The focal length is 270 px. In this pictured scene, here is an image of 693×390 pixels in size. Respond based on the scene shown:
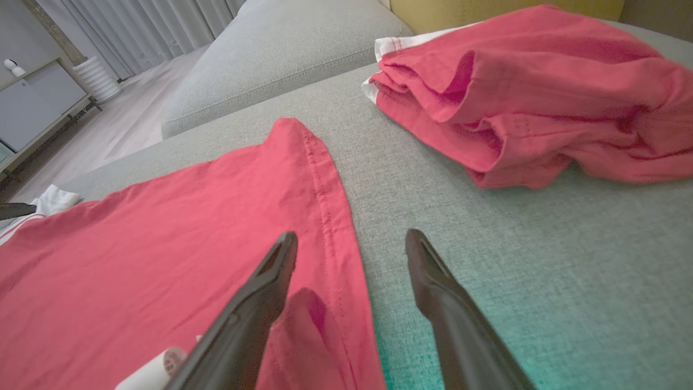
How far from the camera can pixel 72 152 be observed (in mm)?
1816

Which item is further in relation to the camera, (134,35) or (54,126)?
(134,35)

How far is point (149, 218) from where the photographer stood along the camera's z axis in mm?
189

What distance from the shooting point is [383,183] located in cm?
15.9

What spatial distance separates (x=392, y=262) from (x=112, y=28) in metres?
4.356

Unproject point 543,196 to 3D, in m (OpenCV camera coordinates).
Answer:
(0.095, 0.001, 0.127)

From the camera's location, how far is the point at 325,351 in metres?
0.094

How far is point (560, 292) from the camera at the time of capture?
0.098 metres

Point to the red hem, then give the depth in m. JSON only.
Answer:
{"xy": [325, 218], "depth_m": 0.146}

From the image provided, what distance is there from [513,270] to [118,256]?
0.742 feet

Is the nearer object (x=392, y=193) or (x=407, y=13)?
(x=392, y=193)

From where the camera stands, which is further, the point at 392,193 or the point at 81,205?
the point at 81,205

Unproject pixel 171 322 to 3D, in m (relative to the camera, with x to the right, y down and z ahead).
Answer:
(-0.086, 0.062, 0.125)

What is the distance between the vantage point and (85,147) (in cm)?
181.3

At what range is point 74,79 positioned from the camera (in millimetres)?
2303

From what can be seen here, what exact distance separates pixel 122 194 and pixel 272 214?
154mm

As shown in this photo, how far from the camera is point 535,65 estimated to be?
110 millimetres

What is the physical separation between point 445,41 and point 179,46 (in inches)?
157.96
